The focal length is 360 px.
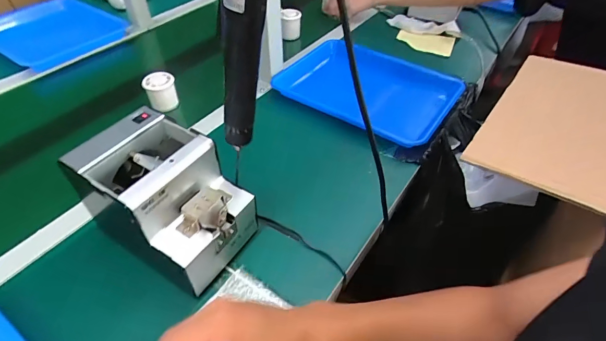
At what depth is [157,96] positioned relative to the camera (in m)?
0.70

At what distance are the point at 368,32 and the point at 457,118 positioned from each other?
43.0 cm

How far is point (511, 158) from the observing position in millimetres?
498

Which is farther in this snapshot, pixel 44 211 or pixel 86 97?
pixel 86 97

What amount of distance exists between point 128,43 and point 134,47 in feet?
0.06

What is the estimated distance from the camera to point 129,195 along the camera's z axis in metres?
0.37

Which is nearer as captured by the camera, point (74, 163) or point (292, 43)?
point (74, 163)

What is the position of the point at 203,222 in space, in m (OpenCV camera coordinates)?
(-0.116, 0.061, 0.420)

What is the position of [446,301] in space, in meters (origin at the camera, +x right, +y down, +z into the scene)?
(0.158, 0.145, 0.399)

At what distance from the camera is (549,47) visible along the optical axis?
2.11 metres

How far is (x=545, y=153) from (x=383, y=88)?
0.49m

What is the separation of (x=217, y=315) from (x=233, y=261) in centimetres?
18.3

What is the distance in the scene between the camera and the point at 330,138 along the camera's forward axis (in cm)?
70.8

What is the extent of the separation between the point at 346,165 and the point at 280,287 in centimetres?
32.1

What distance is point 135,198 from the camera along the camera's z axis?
0.37 meters

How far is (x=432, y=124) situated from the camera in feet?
2.16

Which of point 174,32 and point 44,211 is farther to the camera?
point 174,32

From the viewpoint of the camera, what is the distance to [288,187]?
29.11 inches

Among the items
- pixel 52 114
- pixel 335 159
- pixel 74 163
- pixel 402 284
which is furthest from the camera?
pixel 52 114

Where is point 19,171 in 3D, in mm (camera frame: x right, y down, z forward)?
(-560, 2, 716)

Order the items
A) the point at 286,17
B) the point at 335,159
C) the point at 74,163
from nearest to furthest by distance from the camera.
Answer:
the point at 74,163
the point at 335,159
the point at 286,17

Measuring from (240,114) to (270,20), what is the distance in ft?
1.47

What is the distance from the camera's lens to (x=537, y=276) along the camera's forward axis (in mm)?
378
